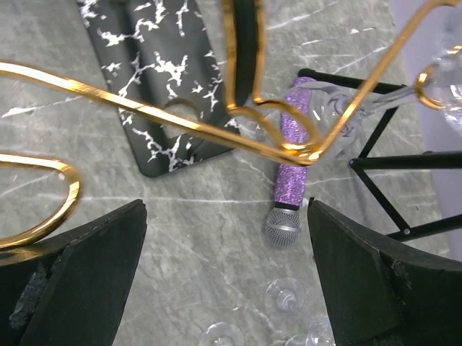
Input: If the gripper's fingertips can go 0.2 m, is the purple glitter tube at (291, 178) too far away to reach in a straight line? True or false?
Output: True.
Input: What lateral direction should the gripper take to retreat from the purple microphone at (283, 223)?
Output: left
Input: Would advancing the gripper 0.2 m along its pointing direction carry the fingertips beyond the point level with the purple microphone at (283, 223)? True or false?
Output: True.
